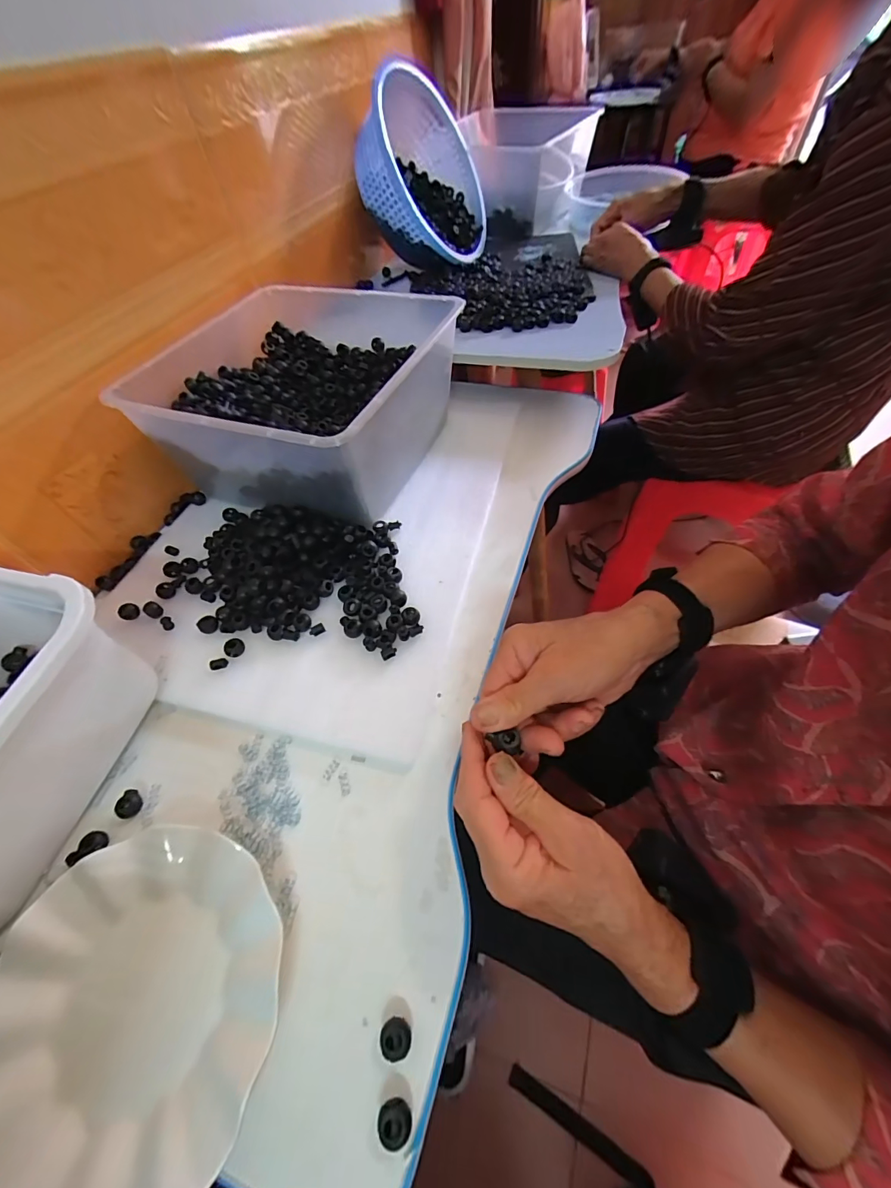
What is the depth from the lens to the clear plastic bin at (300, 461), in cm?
52.8
